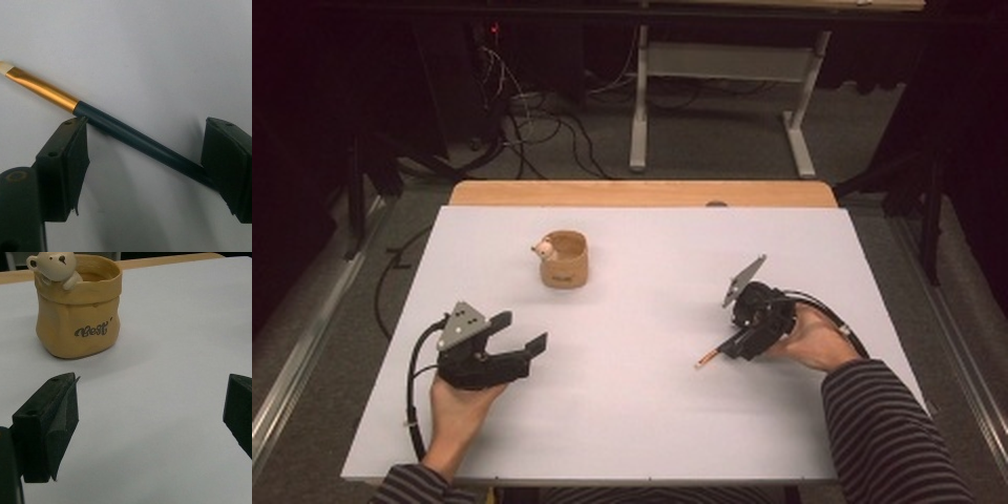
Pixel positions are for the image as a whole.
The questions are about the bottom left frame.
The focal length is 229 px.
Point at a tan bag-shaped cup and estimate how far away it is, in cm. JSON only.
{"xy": [80, 315], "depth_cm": 19.9}
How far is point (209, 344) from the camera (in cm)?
27.9
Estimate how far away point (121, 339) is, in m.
0.27
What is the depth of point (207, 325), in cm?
31.3
